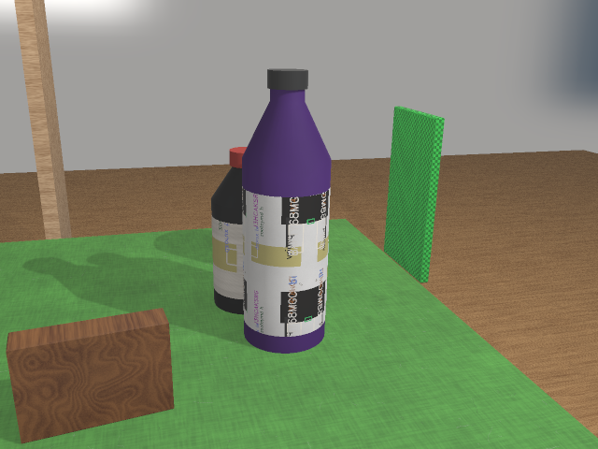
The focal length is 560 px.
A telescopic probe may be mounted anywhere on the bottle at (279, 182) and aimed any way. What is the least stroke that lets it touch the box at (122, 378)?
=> 3.2 inches
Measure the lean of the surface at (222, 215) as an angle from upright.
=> 0 deg
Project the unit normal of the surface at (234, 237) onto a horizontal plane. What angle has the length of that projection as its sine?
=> 90 deg
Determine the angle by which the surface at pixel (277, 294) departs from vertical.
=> 0 deg
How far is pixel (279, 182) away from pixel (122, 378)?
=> 6.5 inches
